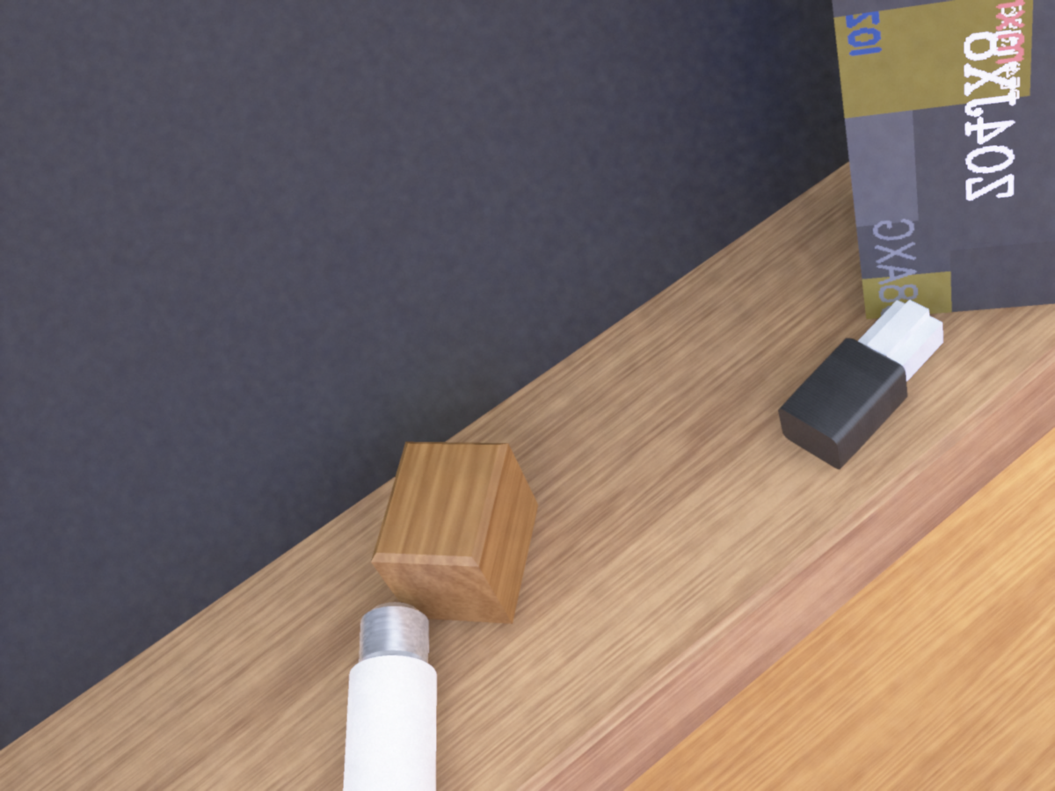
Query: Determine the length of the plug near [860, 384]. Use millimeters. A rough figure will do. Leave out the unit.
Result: 40
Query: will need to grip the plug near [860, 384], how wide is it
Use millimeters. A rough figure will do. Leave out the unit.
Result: 18
